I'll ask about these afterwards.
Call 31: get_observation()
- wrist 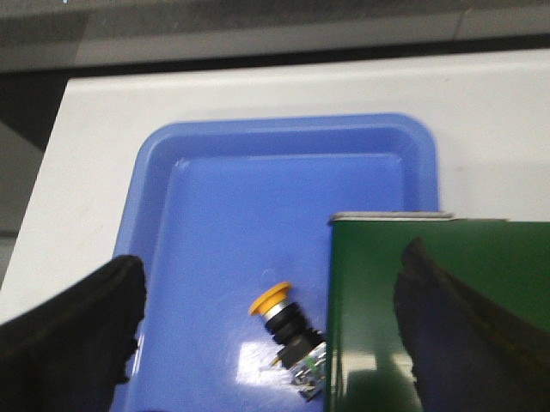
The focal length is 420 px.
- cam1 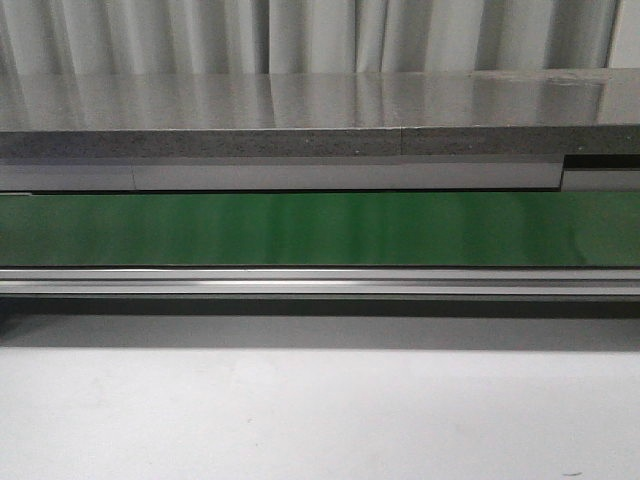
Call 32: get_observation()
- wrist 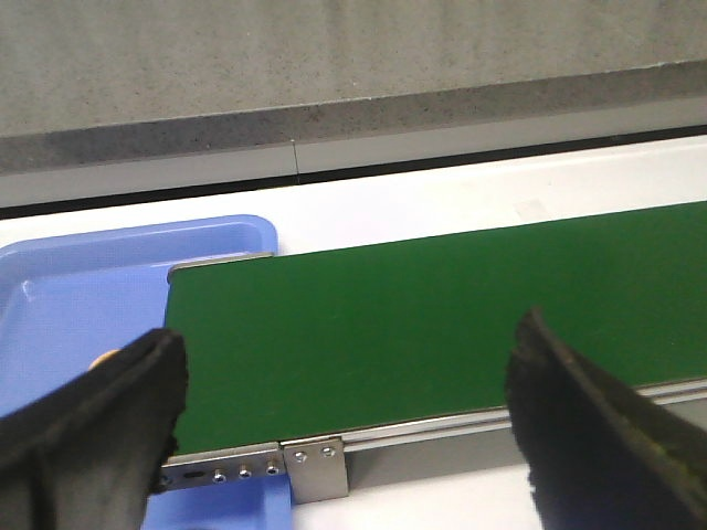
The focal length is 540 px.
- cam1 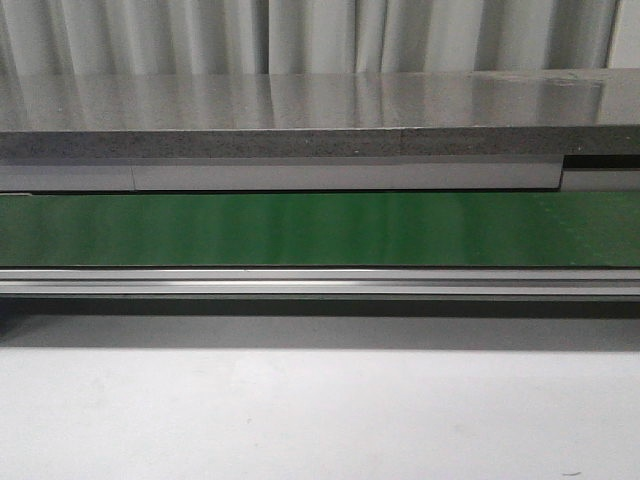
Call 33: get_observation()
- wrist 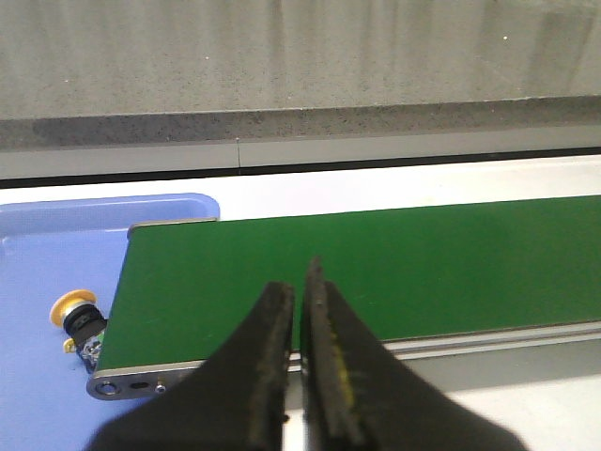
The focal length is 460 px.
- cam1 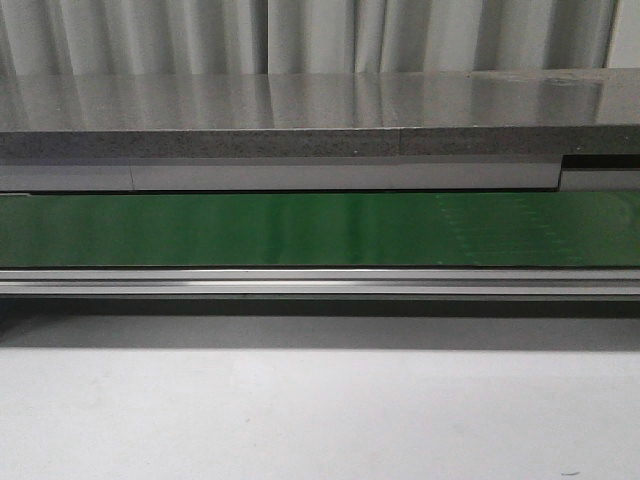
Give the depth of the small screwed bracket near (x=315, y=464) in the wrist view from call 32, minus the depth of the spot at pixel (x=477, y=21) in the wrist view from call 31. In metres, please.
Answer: -0.052 meters
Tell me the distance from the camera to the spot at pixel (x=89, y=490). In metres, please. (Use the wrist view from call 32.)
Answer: 0.079 meters
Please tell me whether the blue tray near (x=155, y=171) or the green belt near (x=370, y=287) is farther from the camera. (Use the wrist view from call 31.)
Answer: the blue tray
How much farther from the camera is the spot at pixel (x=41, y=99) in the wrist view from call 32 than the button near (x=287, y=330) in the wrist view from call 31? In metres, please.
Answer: 0.263 meters
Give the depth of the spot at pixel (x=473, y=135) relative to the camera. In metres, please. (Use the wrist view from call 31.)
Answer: 0.349 meters
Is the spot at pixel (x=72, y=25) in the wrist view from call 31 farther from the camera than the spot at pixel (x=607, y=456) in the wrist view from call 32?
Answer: yep
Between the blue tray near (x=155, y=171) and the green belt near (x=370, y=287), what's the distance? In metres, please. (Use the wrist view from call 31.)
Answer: 0.204 meters
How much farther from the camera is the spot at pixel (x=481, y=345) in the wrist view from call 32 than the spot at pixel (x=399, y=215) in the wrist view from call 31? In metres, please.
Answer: 0.075 meters
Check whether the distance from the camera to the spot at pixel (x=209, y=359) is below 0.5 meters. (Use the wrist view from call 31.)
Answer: yep
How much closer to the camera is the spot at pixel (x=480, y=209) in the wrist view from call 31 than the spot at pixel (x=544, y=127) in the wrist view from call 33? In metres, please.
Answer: 0.321 meters
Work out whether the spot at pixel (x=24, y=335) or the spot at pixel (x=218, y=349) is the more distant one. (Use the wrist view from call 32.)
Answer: the spot at pixel (x=24, y=335)
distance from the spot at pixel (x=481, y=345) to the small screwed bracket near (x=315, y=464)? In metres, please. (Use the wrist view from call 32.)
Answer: 0.124 meters
